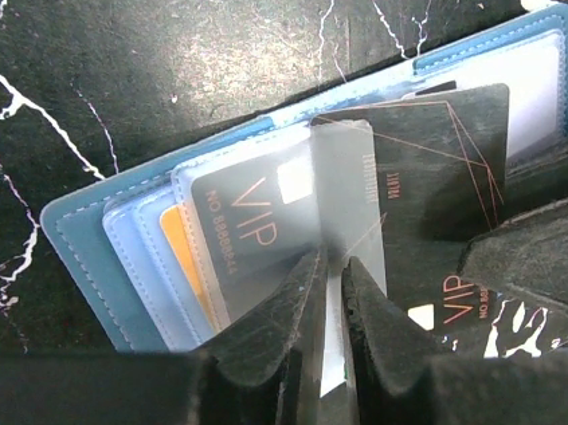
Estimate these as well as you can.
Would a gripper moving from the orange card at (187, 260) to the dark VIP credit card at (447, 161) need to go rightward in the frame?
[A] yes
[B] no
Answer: A
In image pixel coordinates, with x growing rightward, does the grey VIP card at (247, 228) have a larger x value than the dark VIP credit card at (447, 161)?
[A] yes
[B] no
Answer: B
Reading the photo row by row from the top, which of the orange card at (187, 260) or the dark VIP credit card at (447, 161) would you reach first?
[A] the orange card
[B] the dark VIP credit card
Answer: B
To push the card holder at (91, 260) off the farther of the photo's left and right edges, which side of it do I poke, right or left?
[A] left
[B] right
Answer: A
